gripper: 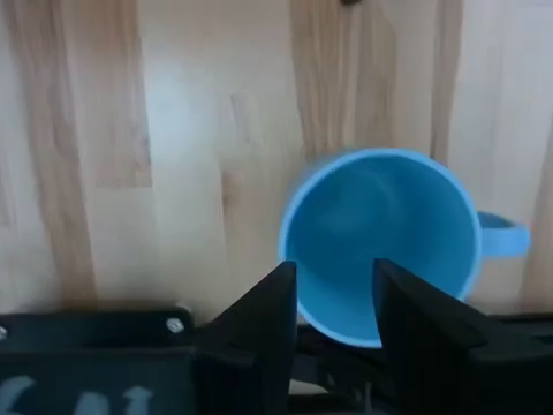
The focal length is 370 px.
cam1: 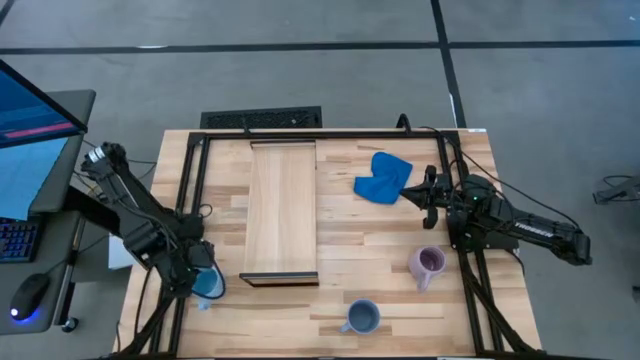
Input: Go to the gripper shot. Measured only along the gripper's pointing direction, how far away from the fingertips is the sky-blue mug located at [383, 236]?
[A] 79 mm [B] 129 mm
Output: B
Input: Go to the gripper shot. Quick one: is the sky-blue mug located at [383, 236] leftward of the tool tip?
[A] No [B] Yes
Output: A
